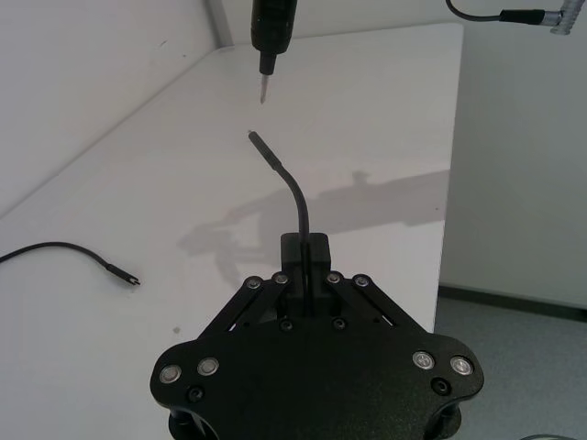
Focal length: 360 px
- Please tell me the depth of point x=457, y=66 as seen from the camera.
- 50 cm.
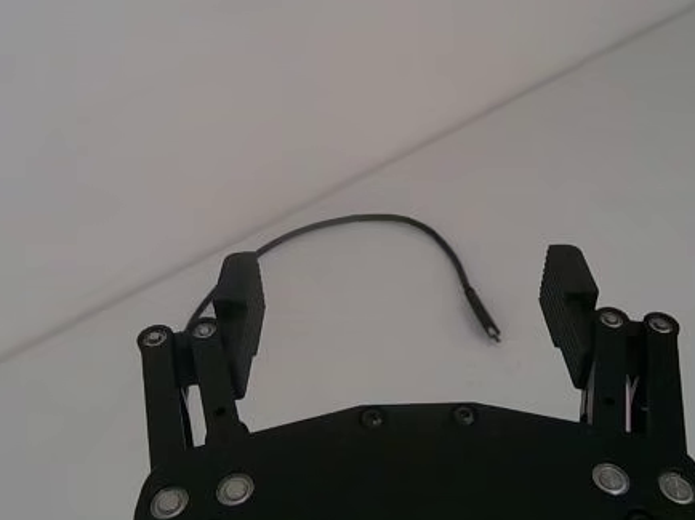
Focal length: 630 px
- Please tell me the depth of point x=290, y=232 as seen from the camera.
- 50 cm.
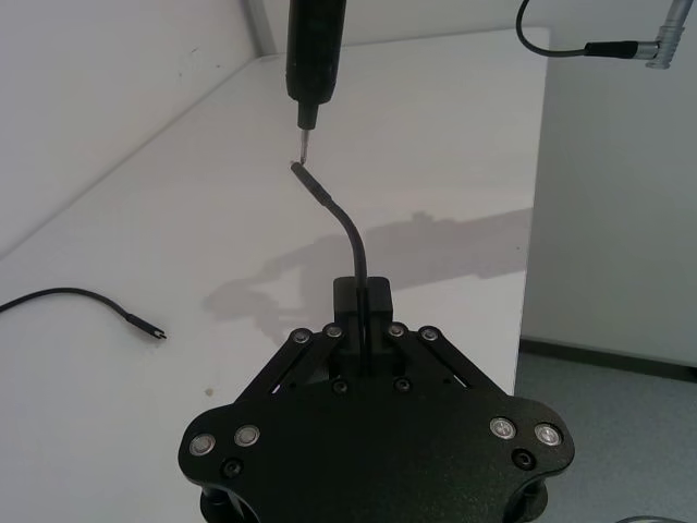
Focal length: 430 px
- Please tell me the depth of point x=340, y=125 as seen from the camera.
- 52 cm.
